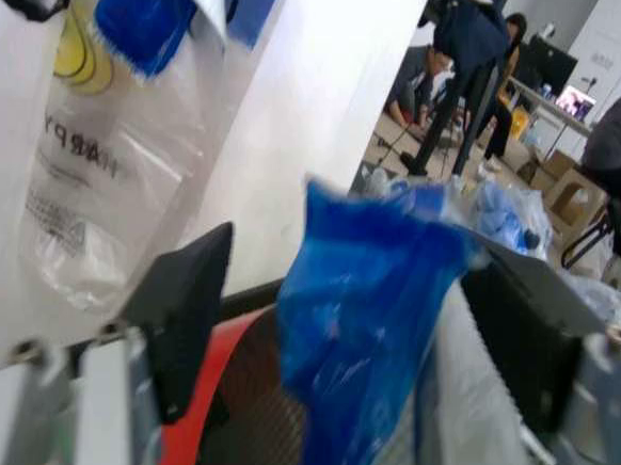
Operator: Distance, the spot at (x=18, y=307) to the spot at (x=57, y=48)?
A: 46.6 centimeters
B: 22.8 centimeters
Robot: B
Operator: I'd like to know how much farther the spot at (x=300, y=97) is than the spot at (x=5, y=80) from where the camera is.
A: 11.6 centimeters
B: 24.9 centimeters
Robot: B
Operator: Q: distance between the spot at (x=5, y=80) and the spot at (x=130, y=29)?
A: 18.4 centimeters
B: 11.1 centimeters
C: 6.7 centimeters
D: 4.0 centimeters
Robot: B
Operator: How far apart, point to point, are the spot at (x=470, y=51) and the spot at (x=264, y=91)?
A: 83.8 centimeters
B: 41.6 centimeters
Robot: A
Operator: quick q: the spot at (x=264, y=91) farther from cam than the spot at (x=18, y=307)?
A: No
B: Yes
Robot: B
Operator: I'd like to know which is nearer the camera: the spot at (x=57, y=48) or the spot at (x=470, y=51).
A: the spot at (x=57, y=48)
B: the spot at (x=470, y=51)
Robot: A
